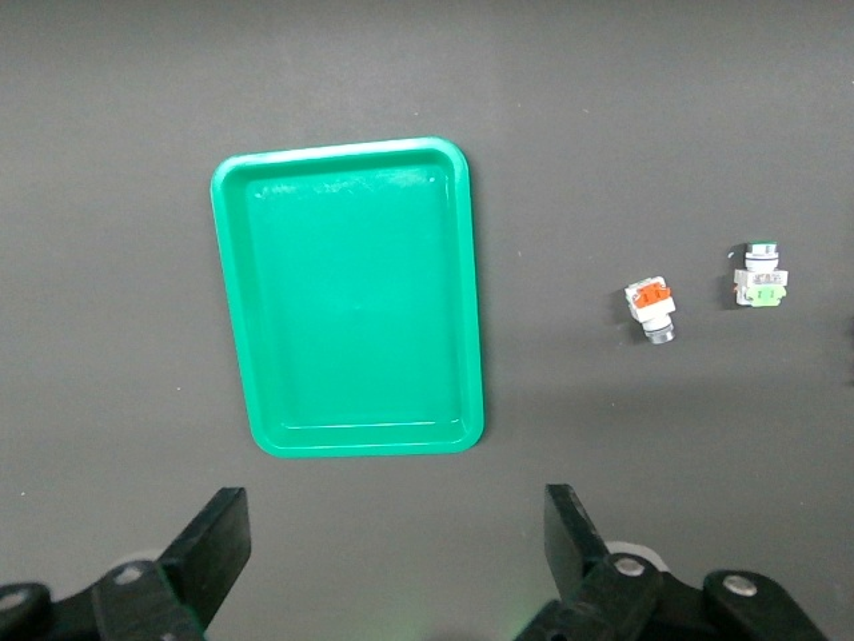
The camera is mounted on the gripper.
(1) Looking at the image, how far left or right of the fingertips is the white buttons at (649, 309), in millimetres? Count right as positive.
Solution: 225
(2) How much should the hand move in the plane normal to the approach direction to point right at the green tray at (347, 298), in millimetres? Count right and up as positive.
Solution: -82, 57
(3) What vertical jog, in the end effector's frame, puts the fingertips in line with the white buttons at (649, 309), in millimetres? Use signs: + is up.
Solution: 49
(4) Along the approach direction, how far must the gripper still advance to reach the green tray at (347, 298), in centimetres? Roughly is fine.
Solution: 41
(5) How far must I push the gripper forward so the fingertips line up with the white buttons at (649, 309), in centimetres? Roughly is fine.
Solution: 35
